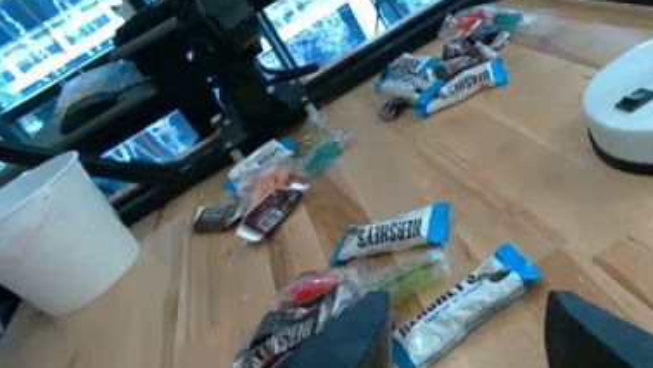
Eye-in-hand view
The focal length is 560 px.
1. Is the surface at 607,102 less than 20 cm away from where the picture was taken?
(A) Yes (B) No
(B) No
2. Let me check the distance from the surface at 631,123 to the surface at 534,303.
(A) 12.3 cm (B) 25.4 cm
(A) 12.3 cm
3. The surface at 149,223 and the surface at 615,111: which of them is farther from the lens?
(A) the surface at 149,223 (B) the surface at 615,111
(A) the surface at 149,223
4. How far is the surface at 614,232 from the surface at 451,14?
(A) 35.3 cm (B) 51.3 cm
(B) 51.3 cm
